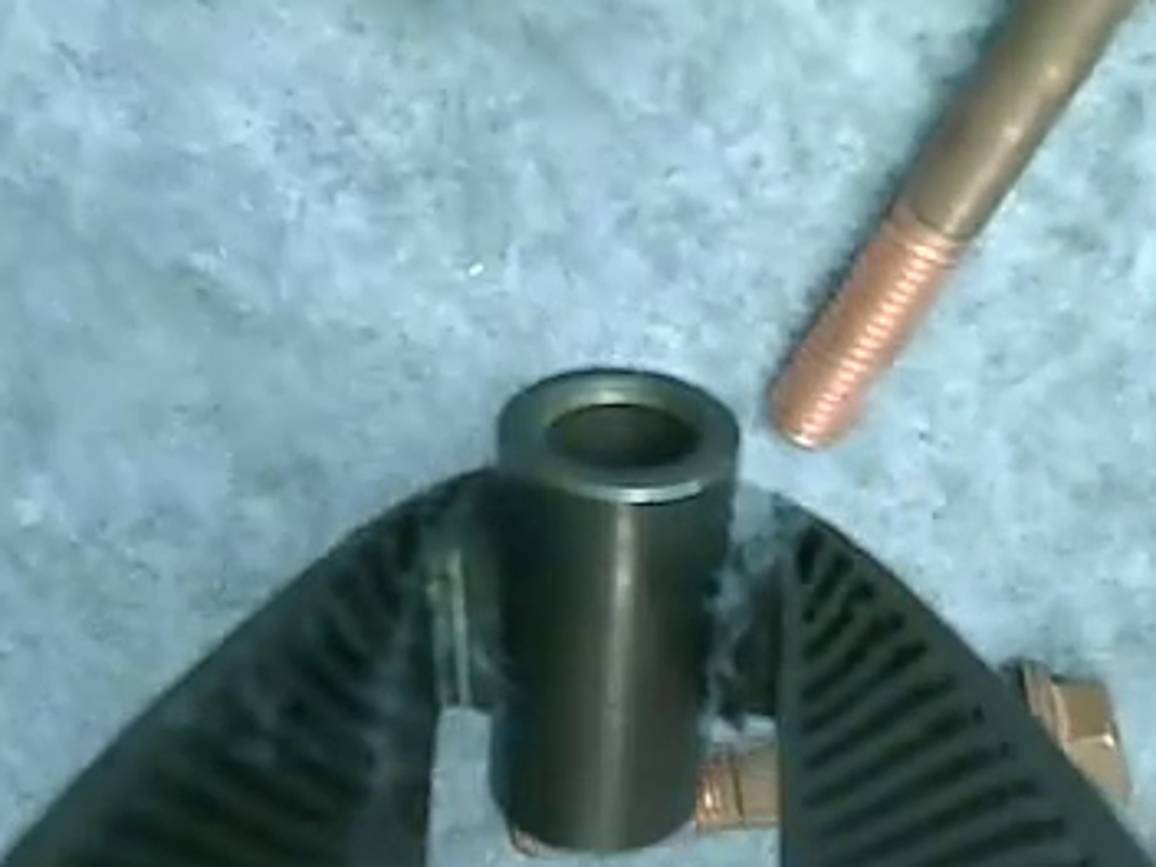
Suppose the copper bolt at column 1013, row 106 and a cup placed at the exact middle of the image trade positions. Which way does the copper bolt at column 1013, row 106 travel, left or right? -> left
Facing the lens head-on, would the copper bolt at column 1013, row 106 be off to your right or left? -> left
